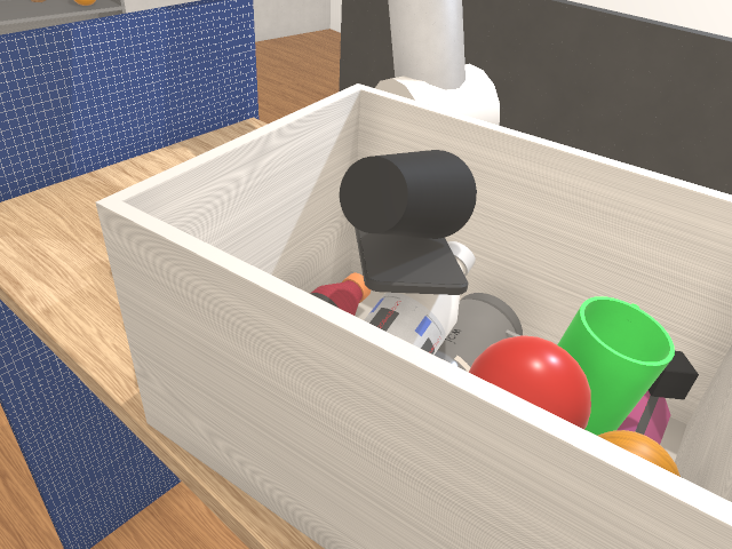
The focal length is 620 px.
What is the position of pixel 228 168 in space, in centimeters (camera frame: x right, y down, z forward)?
(-10.7, -8.2, 48.3)

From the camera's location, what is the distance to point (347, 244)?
0.694 m

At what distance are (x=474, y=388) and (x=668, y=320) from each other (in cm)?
31.5

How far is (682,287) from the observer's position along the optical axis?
509 millimetres

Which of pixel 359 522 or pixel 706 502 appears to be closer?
pixel 706 502

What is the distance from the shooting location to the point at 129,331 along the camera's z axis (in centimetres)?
46.9

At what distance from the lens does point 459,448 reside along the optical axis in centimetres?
31.4

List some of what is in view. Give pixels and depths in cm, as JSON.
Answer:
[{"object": "cup", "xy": [408, 195], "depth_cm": 39.9}, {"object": "phone", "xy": [410, 264], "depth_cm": 46.2}, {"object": "mug", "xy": [610, 367], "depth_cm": 40.0}]

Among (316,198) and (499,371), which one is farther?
(316,198)

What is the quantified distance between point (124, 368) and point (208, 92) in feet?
1.789

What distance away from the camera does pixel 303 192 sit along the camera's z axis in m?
0.583

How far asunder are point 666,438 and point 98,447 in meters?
0.973

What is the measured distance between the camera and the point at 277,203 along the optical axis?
1.819 feet

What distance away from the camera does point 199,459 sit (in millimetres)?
509

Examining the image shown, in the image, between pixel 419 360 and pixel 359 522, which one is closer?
pixel 419 360

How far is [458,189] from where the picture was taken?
46.2 cm

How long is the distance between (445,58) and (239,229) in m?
0.292

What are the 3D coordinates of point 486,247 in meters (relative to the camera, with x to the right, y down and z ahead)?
(0.117, -0.026, 0.601)
